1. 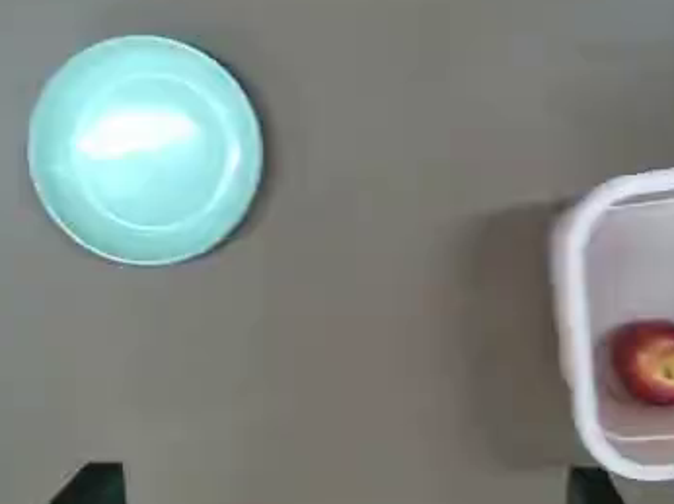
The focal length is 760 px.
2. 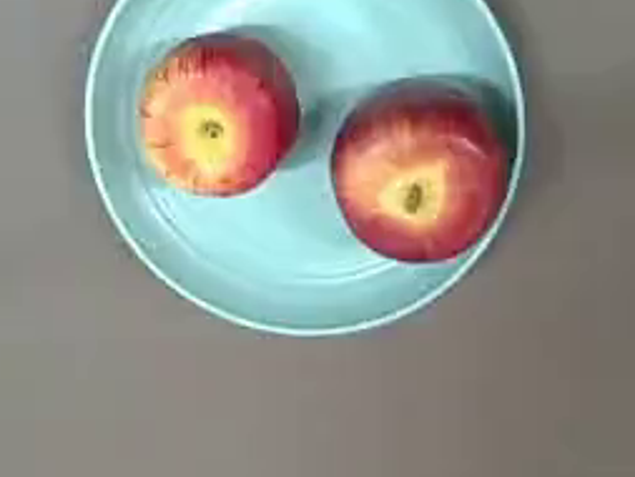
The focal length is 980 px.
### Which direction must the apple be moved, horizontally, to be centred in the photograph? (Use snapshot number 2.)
Right

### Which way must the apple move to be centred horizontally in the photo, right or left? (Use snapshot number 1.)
Left

